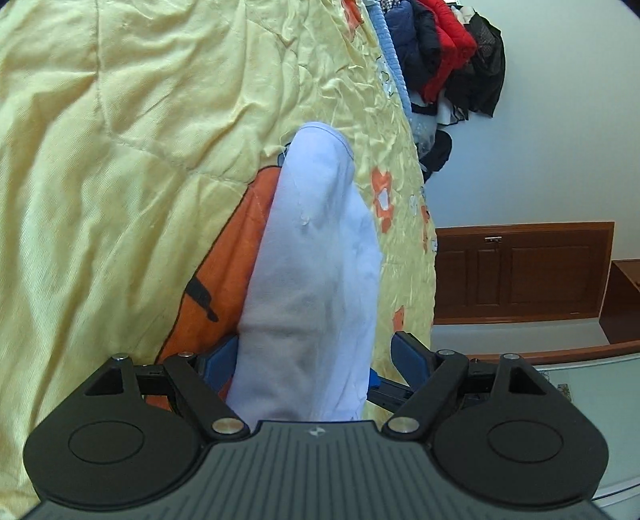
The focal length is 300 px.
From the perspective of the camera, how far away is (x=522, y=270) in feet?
6.473

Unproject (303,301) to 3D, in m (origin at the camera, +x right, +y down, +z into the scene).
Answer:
(-0.006, 0.018, 0.154)

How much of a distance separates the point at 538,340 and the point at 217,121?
2.763 m

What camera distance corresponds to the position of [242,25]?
14.4cm

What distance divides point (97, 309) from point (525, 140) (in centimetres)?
234.8

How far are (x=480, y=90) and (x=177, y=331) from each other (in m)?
1.916

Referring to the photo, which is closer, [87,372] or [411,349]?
[87,372]

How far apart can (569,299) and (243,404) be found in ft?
9.076

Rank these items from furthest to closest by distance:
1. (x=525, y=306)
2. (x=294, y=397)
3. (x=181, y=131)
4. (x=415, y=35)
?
(x=525, y=306)
(x=415, y=35)
(x=294, y=397)
(x=181, y=131)

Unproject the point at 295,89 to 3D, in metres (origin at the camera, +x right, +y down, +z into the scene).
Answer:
(-0.015, -0.131, 0.194)

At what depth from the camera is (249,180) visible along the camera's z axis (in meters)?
0.152

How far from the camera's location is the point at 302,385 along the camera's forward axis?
140mm

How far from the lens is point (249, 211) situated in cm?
15.7

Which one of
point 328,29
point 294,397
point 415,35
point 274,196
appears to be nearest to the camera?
point 294,397

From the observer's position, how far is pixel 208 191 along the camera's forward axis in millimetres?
127

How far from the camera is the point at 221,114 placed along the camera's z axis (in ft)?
0.435

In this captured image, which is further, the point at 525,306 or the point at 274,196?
the point at 525,306

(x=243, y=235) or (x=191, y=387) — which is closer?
(x=191, y=387)

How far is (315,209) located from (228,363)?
0.321ft

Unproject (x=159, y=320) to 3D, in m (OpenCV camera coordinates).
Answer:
(-0.061, 0.021, 0.104)

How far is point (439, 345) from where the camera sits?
2422 mm

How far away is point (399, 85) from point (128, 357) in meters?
0.735

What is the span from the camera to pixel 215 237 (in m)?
0.132
